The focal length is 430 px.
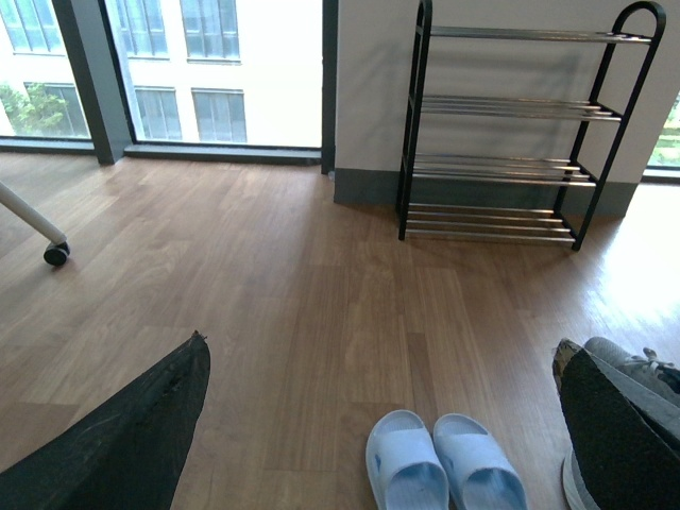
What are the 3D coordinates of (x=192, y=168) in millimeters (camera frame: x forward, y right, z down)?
(1564, -544, -346)

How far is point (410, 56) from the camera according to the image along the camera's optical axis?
3.460 feet

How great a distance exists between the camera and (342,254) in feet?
3.468

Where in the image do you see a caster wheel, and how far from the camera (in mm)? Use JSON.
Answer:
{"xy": [56, 254], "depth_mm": 1023}

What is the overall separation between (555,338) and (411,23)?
78.2 centimetres

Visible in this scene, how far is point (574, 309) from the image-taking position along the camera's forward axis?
878 mm

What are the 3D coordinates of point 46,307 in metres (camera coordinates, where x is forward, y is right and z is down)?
(0.889, -0.621, 0.096)

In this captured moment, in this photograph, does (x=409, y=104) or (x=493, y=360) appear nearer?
(x=493, y=360)

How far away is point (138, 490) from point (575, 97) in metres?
1.277

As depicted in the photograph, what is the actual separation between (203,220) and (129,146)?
2.408ft

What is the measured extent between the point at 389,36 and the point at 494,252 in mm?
591

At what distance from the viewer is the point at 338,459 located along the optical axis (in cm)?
61.3

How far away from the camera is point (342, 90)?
3.640ft

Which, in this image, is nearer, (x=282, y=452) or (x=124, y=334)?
(x=282, y=452)

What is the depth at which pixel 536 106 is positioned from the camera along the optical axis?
1.060 m

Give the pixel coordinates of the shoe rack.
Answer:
[509,128]

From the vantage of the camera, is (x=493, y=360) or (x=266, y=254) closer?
(x=493, y=360)

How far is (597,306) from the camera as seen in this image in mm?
888

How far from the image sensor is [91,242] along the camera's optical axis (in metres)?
1.120
